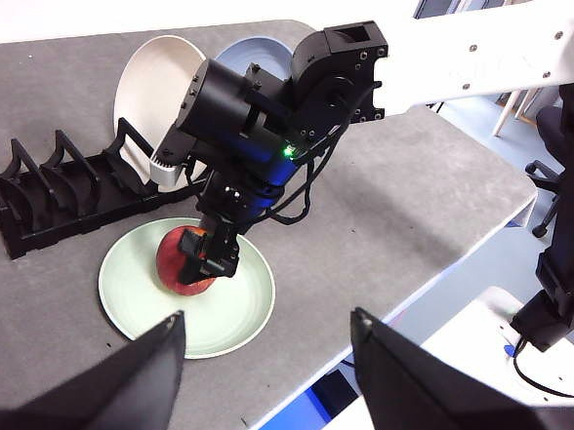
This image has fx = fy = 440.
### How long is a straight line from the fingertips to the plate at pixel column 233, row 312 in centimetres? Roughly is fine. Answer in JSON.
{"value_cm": 39}

